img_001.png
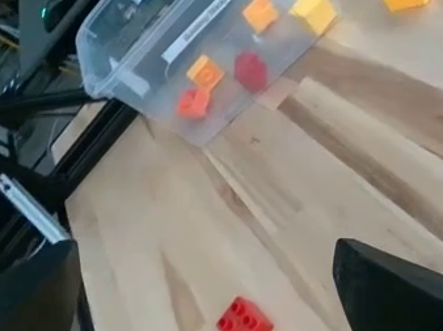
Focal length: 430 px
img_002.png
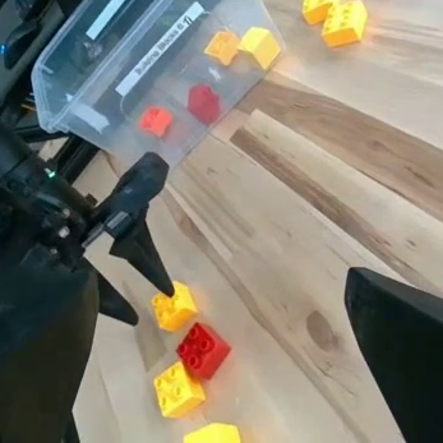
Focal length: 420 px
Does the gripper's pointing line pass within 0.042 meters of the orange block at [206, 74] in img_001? Yes
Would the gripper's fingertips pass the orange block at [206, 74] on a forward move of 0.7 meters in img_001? Yes
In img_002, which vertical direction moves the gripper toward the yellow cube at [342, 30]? up
